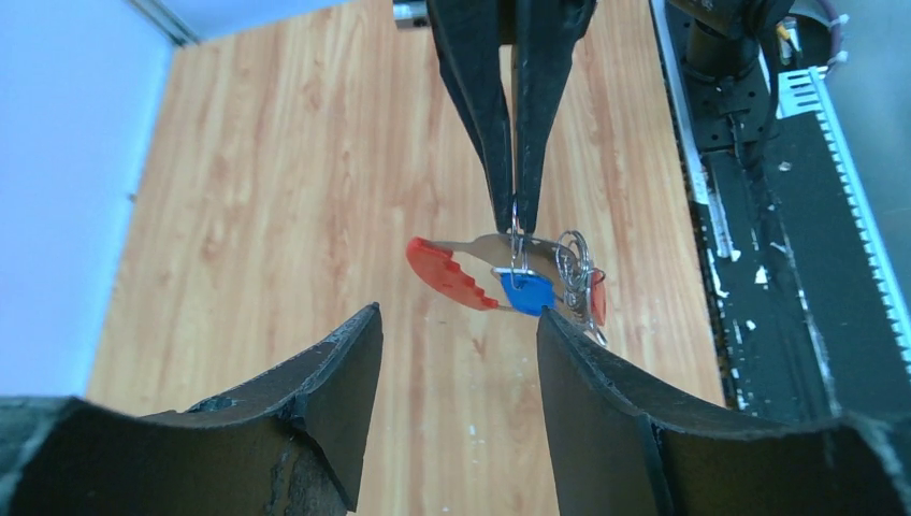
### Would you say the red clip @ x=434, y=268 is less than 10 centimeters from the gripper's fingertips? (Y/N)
Y

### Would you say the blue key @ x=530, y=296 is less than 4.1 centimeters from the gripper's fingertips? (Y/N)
N

